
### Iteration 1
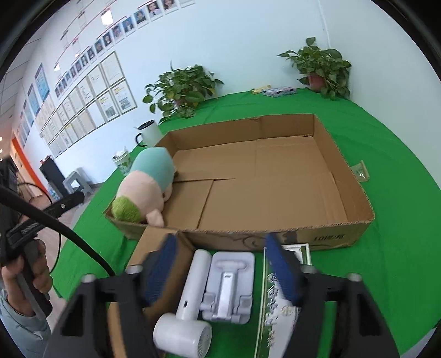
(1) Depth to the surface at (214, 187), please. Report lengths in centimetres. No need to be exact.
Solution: roughly 37 centimeters
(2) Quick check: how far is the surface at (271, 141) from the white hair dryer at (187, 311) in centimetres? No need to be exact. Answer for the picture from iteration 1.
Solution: roughly 45 centimeters
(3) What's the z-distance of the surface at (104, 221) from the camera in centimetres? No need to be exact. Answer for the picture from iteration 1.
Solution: roughly 39 centimeters

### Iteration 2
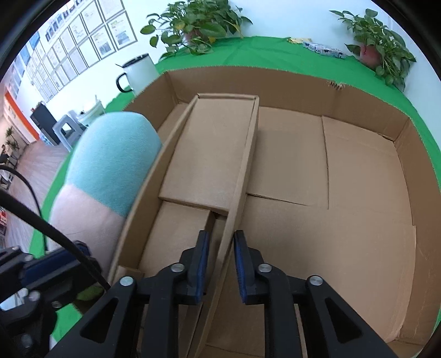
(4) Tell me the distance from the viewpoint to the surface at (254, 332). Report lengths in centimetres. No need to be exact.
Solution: roughly 12 centimeters
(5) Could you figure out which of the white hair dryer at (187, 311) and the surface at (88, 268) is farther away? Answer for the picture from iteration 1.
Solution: the surface at (88, 268)
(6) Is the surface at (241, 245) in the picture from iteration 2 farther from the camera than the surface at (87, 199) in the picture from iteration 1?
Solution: no
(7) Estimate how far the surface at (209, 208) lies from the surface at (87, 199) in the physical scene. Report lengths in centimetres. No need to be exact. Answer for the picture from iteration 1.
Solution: roughly 288 centimeters
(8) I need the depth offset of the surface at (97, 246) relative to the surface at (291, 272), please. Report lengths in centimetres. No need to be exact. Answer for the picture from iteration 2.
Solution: roughly -5 centimeters
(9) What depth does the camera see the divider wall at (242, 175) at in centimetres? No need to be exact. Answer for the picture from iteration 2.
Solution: roughly 13 centimeters
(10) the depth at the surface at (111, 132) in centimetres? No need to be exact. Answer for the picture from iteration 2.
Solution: roughly 10 centimeters
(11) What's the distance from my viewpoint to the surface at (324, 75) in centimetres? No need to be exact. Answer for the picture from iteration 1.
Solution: roughly 68 centimeters
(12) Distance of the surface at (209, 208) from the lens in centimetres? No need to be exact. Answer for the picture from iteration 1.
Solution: roughly 33 centimeters
